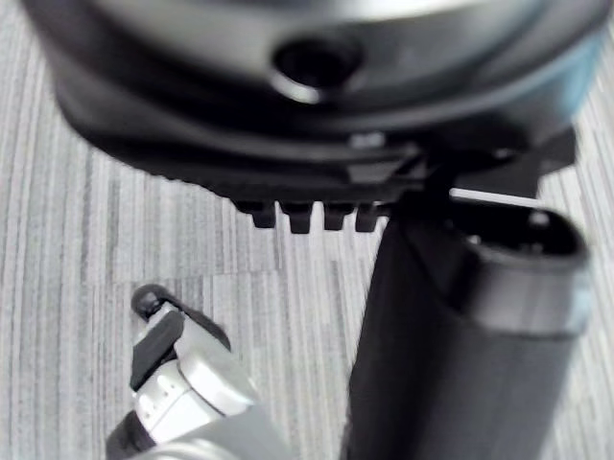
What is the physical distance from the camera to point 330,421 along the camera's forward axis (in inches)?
22.51

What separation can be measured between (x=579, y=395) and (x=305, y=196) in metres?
1.19

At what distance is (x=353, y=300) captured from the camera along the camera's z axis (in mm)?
616

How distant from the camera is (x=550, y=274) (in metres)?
0.04

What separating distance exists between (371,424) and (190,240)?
524 millimetres

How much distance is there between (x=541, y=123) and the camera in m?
0.04

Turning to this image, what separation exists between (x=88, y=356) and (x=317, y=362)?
38.6 centimetres

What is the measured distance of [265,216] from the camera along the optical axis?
0.11 meters

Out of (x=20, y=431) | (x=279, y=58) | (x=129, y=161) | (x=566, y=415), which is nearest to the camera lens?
(x=279, y=58)

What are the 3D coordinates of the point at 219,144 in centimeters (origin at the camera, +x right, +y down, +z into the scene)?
(-1.5, -1.6, 4.3)

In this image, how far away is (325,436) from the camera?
22.22 inches

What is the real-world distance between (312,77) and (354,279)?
23.40 inches

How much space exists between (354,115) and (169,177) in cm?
4.7

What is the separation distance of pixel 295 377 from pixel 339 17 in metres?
0.59

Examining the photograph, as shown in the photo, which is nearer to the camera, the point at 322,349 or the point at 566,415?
the point at 322,349

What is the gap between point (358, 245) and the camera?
0.63 metres

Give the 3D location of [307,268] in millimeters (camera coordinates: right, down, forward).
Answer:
(-28, 43, 588)

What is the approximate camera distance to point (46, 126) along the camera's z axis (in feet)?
1.53

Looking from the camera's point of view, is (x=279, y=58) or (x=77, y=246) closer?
(x=279, y=58)

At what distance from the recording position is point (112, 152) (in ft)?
0.21

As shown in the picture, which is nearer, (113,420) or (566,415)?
(113,420)

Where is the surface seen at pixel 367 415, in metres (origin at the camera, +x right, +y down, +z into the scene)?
(0.010, 0.037, 0.063)

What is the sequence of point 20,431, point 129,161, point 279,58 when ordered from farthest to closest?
point 20,431
point 129,161
point 279,58
